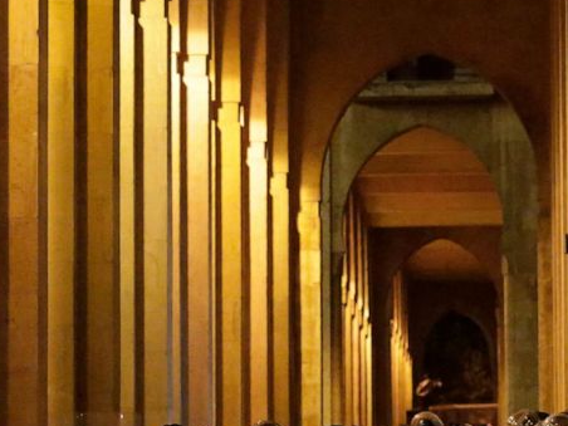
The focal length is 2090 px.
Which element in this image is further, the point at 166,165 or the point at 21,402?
the point at 166,165

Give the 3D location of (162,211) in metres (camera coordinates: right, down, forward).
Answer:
(-1.24, -0.01, 21.44)

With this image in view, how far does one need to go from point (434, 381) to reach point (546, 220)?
37797mm

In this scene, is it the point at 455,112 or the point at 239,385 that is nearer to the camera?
the point at 239,385

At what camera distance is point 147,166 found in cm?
2125

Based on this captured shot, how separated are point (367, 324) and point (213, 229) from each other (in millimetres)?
28963

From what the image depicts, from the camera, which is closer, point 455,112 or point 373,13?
point 373,13

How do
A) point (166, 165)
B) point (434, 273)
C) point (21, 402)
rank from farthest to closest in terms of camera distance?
point (434, 273), point (166, 165), point (21, 402)

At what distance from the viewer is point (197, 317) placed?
24.3m

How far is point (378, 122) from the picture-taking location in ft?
132

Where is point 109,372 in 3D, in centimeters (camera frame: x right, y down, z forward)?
(-154, 141, 1854)

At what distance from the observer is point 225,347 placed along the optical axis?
86.9 ft

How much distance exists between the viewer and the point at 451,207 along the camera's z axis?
177ft

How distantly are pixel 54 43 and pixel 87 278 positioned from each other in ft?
6.84

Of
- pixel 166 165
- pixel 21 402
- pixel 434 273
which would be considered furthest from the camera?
pixel 434 273

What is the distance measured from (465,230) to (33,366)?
44349 millimetres

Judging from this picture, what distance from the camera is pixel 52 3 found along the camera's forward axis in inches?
707

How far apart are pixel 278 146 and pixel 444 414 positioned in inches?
1518

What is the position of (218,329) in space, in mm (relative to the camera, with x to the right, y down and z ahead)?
(-817, 1448, 25897)

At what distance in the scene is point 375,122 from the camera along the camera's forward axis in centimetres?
4035

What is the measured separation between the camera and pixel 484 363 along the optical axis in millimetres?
70723

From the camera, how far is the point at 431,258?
66975 millimetres

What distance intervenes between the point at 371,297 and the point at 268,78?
87.8 ft
